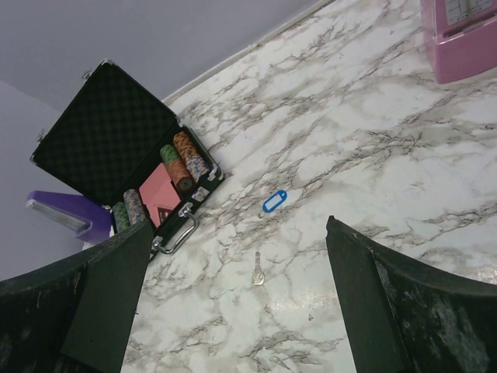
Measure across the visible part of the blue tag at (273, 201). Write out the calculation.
Physical span ~ 4.7 cm
Edges: (264, 210), (285, 192)
Span in pixels = sqrt((285 - 264)**2 + (210 - 192)**2) = 28 px
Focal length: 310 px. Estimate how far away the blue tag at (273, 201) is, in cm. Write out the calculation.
Depth = focal length * physical span / span in pixels = 310 * 4.7 / 28 = 52.0 cm
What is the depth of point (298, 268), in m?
0.440
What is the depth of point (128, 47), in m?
0.772
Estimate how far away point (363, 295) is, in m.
0.103
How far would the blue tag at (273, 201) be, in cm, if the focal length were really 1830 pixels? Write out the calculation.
Depth = focal length * physical span / span in pixels = 1830 * 4.7 / 28 = 307.2 cm
